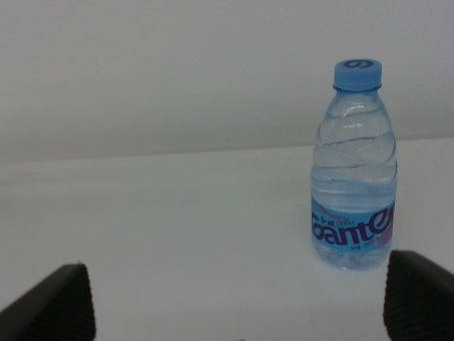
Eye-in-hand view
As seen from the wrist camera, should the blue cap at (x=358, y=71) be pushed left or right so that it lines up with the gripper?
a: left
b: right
a
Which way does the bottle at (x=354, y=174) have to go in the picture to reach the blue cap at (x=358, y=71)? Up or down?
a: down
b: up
b
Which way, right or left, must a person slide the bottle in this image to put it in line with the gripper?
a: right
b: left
b
